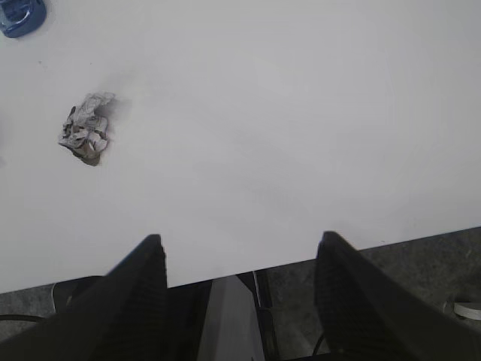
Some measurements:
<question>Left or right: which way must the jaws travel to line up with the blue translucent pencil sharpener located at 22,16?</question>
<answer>Left</answer>
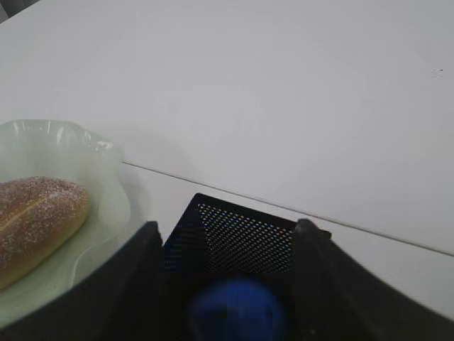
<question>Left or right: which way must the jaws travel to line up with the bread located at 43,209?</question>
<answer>Left</answer>
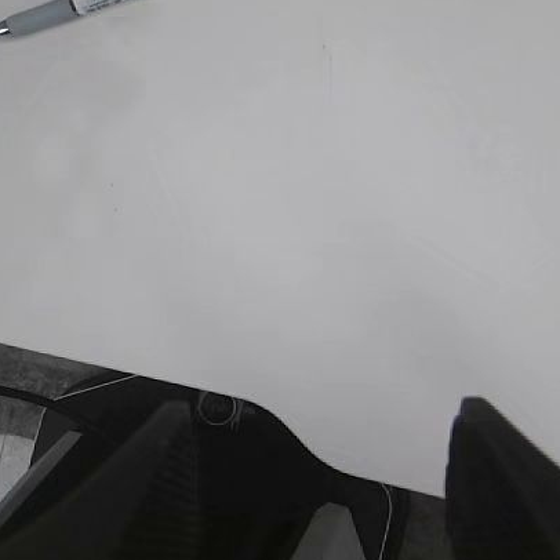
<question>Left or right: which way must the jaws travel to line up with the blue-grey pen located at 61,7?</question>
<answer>Left</answer>
